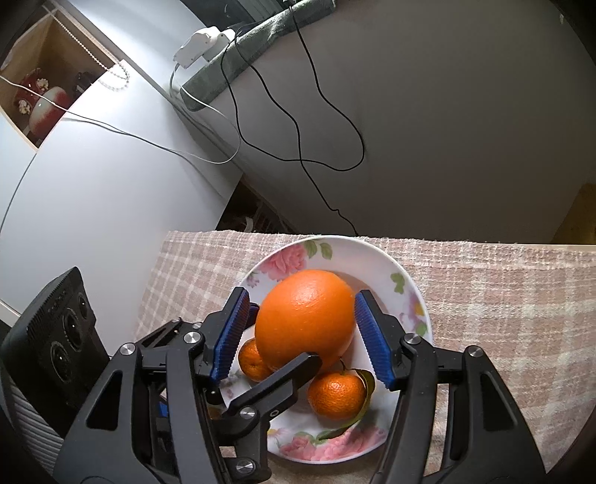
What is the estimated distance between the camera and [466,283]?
0.136m

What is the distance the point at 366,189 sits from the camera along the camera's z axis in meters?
0.558

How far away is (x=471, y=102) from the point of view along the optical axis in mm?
249

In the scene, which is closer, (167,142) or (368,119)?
(368,119)

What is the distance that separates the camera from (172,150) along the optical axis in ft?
1.598

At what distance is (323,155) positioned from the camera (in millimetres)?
496

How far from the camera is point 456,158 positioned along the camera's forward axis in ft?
1.196

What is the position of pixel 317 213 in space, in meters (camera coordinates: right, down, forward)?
(0.059, -0.069, 0.737)

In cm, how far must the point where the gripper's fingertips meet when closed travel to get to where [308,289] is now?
0.7

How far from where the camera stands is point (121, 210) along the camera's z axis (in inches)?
15.45

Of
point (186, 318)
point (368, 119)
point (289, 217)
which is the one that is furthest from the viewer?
point (289, 217)

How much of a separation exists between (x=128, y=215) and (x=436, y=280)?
0.556 m

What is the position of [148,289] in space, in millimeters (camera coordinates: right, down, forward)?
(-316, 115, 397)

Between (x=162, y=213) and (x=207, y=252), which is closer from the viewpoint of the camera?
(x=207, y=252)

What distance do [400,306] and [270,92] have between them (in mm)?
408

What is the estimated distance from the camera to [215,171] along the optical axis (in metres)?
0.595

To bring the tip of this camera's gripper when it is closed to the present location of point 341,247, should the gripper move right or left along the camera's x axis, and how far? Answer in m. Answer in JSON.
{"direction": "right", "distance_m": 0.031}

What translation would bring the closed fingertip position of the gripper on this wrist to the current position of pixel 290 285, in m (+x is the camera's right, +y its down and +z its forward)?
(-0.007, -0.005, 0.012)

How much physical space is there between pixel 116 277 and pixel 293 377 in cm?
49.2

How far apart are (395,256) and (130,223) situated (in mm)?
515

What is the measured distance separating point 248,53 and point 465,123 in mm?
397

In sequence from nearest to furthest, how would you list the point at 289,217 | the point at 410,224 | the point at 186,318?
the point at 186,318
the point at 410,224
the point at 289,217

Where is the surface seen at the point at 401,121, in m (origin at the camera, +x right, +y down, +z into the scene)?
(0.185, -0.205, 0.351)

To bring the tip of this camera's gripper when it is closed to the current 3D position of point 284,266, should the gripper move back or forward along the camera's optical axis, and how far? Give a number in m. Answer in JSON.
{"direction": "forward", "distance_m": 0.073}

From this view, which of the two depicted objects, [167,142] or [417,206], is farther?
[417,206]

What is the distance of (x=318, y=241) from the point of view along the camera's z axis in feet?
0.618

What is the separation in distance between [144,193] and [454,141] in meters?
0.663
